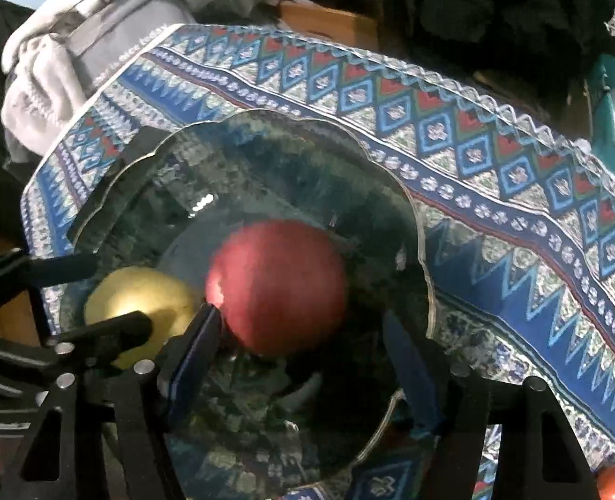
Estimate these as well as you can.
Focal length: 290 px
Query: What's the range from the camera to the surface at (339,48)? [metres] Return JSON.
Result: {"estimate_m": 0.227}
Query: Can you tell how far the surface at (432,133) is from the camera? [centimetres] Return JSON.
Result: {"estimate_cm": 19.1}
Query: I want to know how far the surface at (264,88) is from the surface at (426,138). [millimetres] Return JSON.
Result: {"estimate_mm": 162}
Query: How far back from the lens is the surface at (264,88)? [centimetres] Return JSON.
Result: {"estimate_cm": 25.0}
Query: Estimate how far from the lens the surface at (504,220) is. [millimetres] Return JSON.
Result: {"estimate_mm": 151}
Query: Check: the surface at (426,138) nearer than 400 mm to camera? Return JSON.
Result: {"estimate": true}
